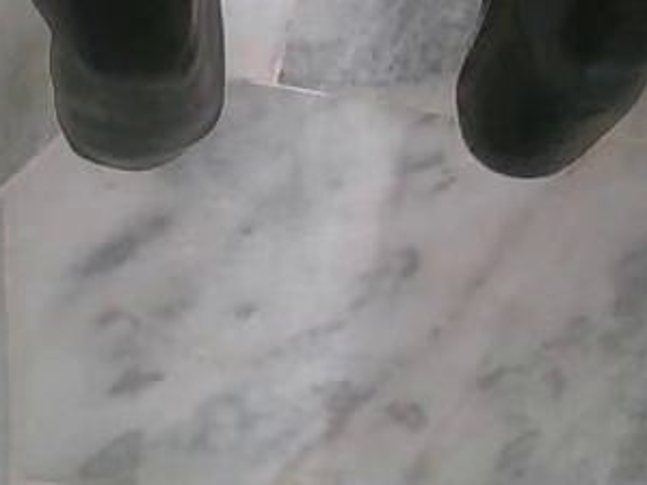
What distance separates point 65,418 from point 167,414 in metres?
0.074

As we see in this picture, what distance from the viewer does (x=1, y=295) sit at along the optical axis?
615 millimetres

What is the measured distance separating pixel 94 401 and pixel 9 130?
0.207 m

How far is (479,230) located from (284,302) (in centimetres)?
16.0

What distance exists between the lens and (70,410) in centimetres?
63.3

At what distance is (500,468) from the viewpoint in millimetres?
694

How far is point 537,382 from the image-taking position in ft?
2.274

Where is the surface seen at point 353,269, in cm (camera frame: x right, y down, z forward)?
(2.2, 2.0, 65.8)

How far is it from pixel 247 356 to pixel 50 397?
0.480 ft

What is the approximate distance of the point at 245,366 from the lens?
2.137 feet

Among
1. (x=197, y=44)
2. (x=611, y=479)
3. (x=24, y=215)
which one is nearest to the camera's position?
(x=197, y=44)

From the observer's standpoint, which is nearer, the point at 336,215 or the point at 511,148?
the point at 511,148

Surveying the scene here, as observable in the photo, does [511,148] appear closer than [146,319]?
Yes

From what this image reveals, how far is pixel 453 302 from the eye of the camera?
674mm

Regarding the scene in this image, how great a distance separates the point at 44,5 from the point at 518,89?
0.160 feet

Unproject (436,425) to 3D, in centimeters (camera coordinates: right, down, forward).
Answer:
(8.4, 13.9, 68.2)

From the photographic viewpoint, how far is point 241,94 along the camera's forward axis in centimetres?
62.8

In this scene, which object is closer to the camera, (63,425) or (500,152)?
(500,152)

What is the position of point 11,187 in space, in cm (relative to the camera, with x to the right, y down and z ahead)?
(-22.5, -3.9, 60.6)

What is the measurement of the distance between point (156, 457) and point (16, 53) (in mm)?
314

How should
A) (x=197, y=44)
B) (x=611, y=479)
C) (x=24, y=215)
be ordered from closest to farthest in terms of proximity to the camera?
(x=197, y=44) < (x=24, y=215) < (x=611, y=479)

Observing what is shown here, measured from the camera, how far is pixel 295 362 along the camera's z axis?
65.7cm

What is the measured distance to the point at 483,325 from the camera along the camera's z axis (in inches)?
26.80
